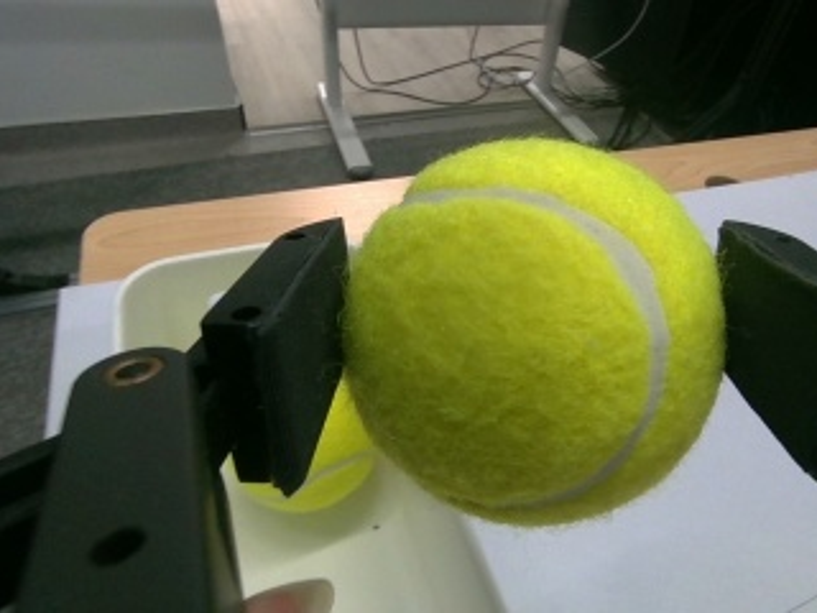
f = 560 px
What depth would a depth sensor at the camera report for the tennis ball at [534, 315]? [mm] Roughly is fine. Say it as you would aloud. eighty-three millimetres
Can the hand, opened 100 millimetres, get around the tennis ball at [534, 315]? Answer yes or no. yes
